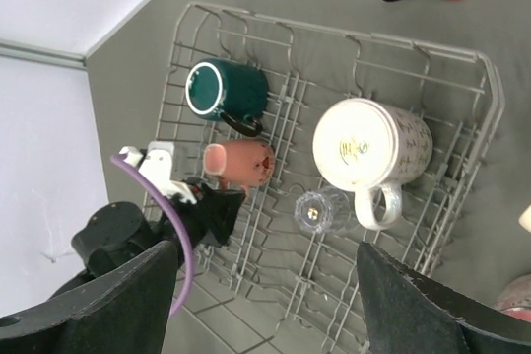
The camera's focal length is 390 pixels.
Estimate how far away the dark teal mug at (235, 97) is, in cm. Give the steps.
Actual span ≈ 11.9 cm
Edge pixels: (185, 86), (267, 105)
Span in the image = √((267 − 185)² + (105 − 86)²) = 84 px
Distance = focal length × actual span ÷ span in the image = 390 × 11.9 ÷ 84 = 55.2 cm
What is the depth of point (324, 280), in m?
0.533
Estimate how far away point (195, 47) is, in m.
0.667
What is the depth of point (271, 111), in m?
0.572
